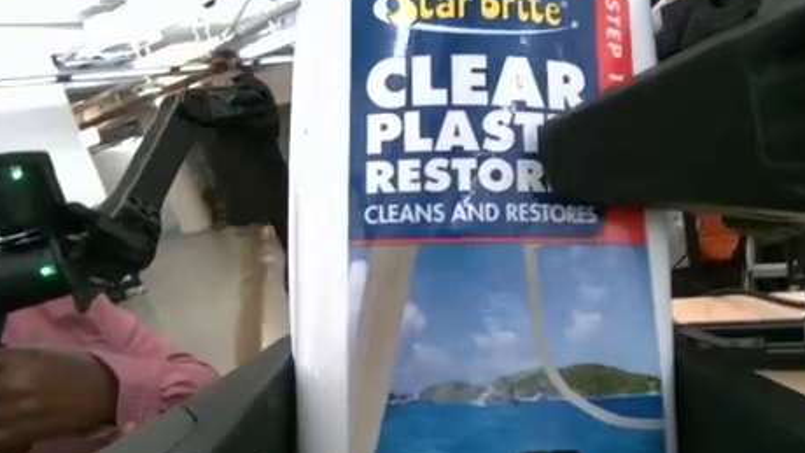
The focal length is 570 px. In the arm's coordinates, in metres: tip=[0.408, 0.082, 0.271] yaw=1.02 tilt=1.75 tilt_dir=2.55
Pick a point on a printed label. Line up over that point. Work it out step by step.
Printed label: pixel (478, 209)
Going straight down, the gripper lands at: (494, 362)
Gap right in the image ≈ 0.002 m
Gap up in the image ≈ -0.011 m (measured parallel to the ground, though from here the point appears above the landing spot)
Image right, in the arm's axes = (cos(yaw), sin(yaw)) = (cos(1.02), sin(1.02)) = (0.523, 0.852)
Image up, in the arm's axes = (-sin(yaw), cos(yaw)) = (-0.852, 0.523)
Move = gap right * image right + gap up * image up = 0.002 * (0.523, 0.852) + (-0.011) * (-0.852, 0.523) = (0.010, -0.004) m
New position = tip + move = (0.408, 0.082) + (0.010, -0.004) = (0.418, 0.078) m
Distance to move = sqrt(0.010^2 + (-0.004)^2) = 0.011 m
Lined up before moving (within 0.02 m)? 0.011 < 0.02, so yes
